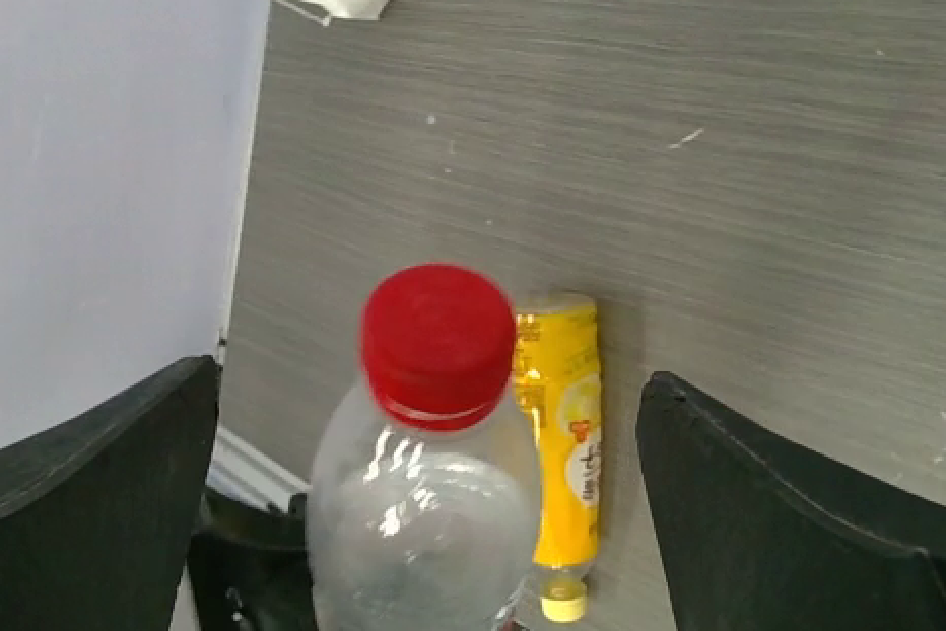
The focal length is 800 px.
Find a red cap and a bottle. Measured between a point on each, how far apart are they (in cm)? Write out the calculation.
Red cap: pixel (437, 321), depth ≈ 16.1 cm
Bottle: pixel (423, 494), depth ≈ 18.7 cm
Difference in the image plane ≈ 4.2 cm
Depth difference = 18.7 - 16.1 = 2.6 cm
Total distance = √(difference in the image plane² + depth difference²) = √(4.2² + 2.6²) = 4.9 cm
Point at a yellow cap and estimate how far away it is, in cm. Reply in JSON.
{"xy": [563, 599], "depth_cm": 53.1}
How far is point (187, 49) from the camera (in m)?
0.764
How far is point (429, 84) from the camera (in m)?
0.619
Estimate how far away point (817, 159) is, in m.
0.444
